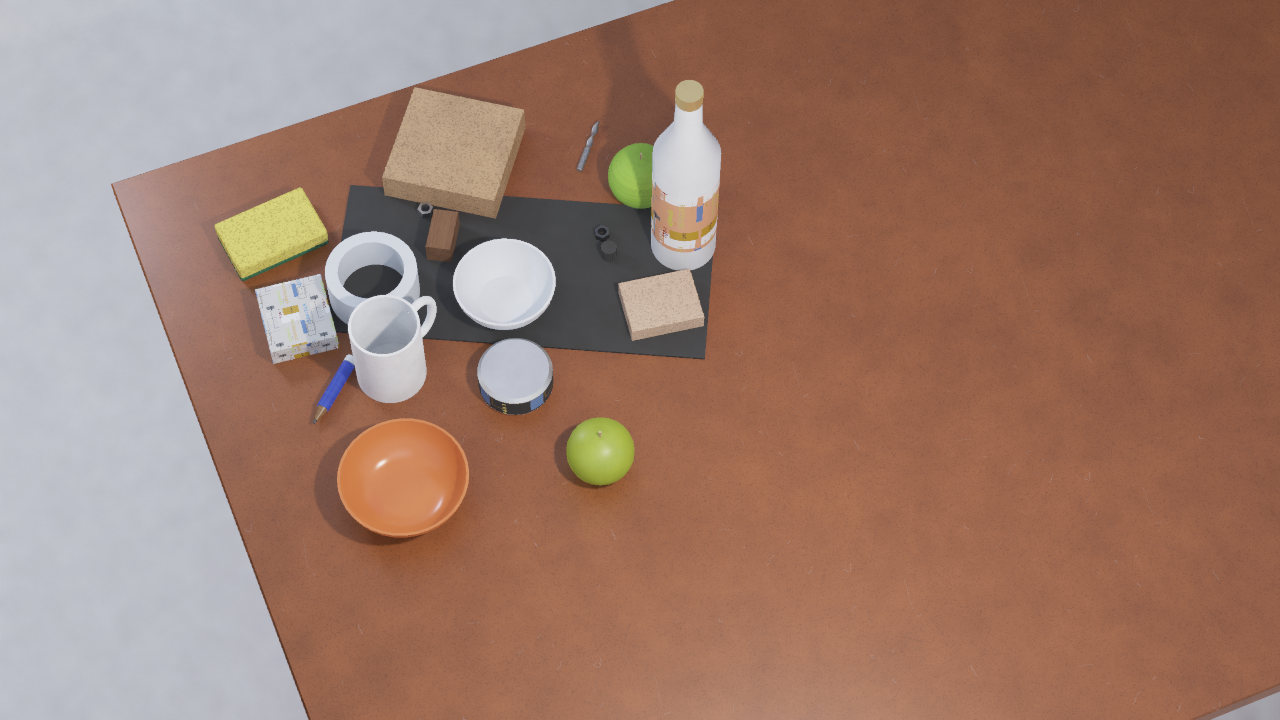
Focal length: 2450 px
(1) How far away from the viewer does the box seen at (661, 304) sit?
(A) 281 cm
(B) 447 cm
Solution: A
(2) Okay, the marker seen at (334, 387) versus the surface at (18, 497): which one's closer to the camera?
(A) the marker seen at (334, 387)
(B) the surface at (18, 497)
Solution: A
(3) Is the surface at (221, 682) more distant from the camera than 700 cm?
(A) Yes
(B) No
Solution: B
